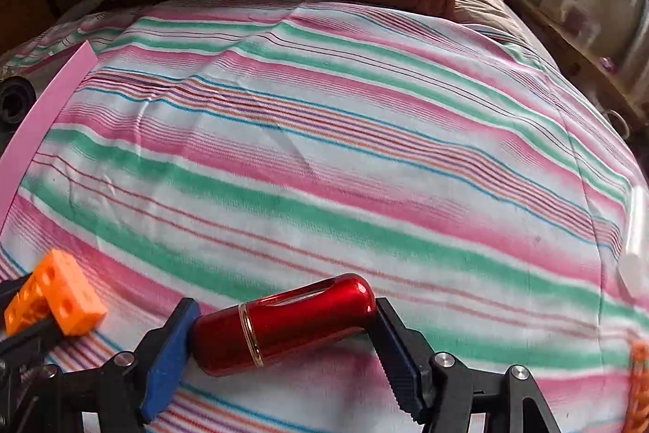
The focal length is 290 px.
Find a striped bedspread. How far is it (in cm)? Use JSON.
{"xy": [242, 147], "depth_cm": 16.3}
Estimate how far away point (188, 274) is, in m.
0.129
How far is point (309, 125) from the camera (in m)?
0.170
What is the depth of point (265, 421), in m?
0.099
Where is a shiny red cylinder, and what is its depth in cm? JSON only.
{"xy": [255, 333], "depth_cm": 9.5}
